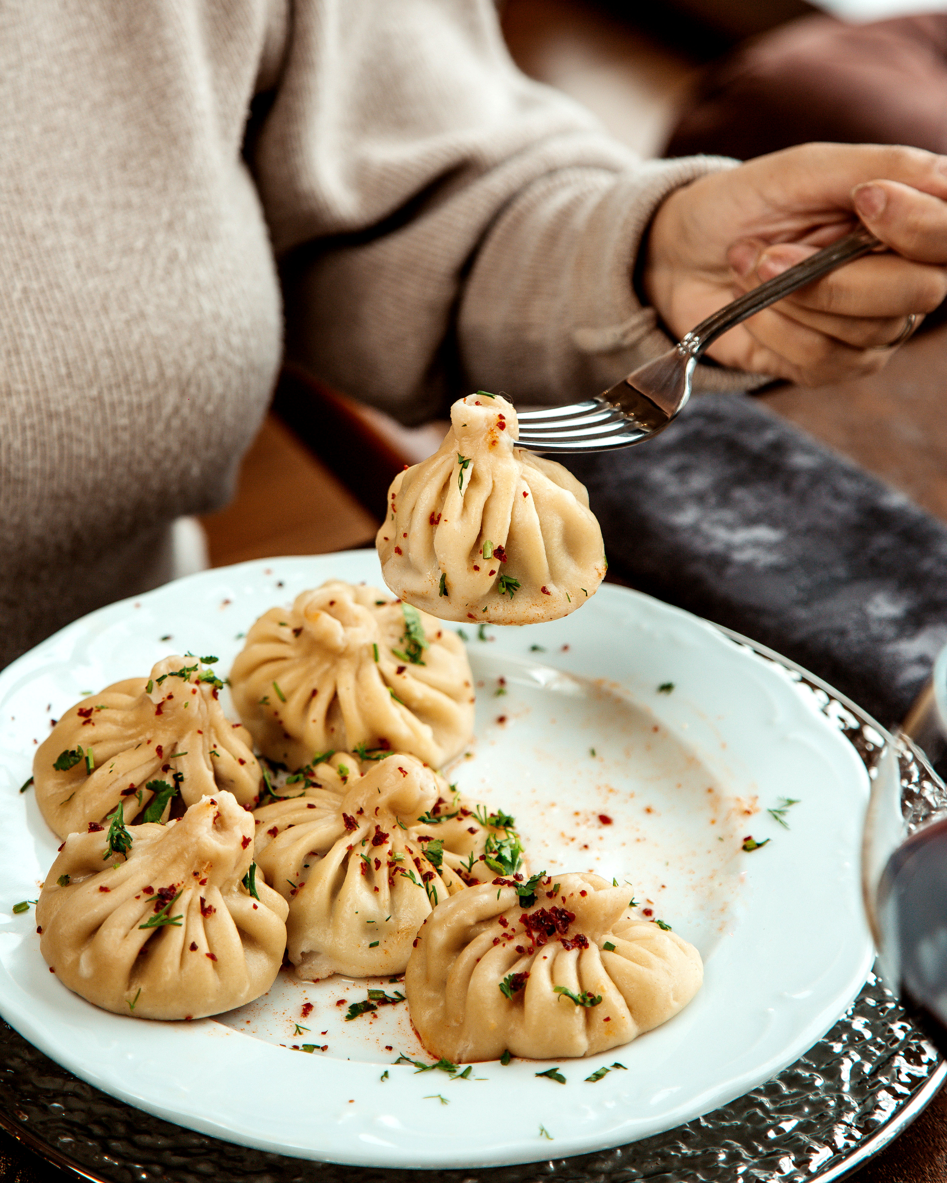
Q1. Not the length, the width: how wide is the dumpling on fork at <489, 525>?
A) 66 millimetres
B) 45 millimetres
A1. A) 66 millimetres

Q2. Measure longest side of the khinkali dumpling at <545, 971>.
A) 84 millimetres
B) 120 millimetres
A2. A) 84 millimetres

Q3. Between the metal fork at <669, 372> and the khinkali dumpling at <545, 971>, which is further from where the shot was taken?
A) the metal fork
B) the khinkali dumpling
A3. A) the metal fork

